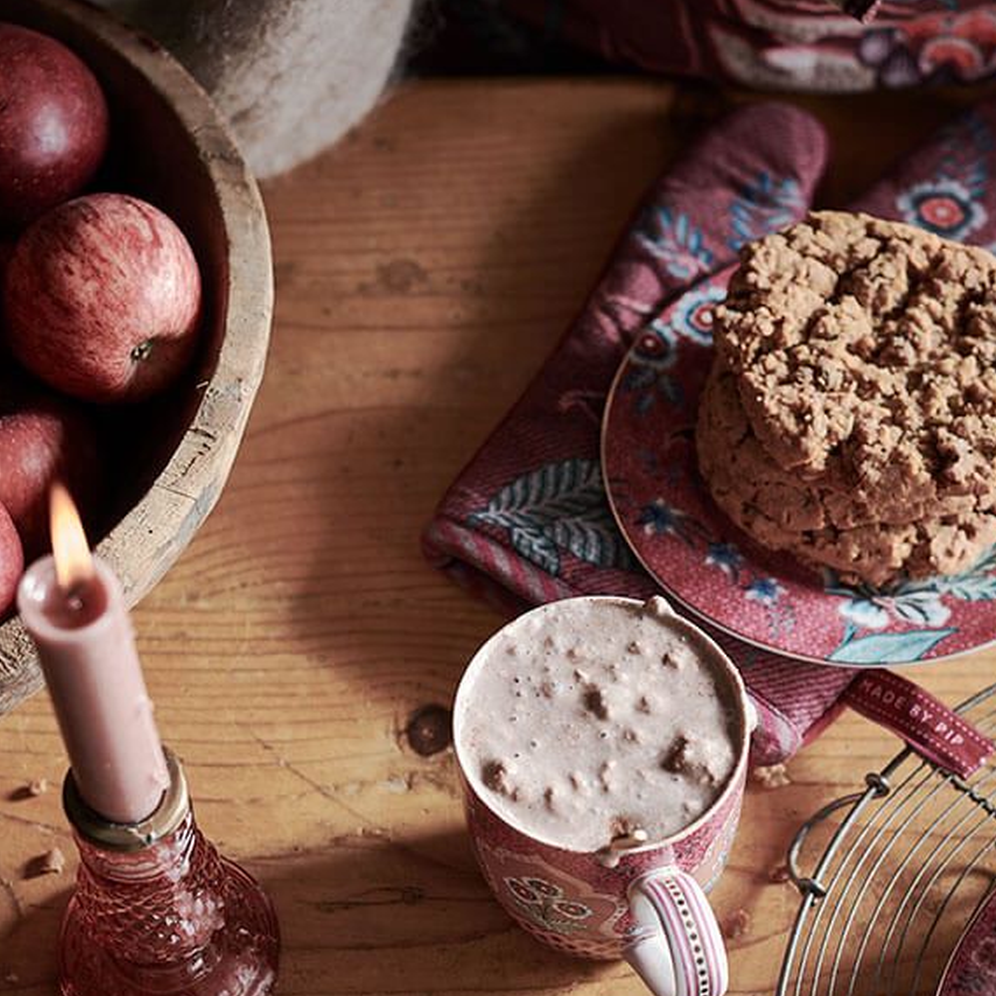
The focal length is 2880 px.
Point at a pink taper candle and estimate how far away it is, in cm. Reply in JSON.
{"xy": [95, 674], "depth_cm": 70.9}
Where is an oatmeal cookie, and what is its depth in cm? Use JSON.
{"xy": [897, 363], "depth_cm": 89.3}
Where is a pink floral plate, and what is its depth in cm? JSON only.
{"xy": [816, 594], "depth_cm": 90.8}
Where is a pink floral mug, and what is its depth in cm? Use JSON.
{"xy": [617, 876], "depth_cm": 81.2}
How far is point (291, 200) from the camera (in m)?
1.041
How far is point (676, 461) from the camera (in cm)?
93.5
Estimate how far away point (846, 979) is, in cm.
87.2
